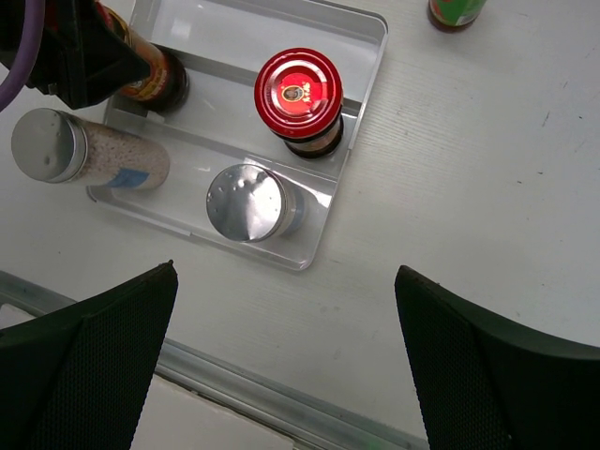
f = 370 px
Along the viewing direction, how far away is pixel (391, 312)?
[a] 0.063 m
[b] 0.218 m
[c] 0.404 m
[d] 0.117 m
c
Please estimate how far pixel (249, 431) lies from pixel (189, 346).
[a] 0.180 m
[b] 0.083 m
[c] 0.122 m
c
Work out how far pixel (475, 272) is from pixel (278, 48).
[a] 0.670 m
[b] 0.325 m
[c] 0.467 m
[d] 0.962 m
b
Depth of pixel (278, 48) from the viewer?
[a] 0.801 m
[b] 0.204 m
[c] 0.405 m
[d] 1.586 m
c
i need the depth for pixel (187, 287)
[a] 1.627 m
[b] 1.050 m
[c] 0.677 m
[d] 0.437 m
d
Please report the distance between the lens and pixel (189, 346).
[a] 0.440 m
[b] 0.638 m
a
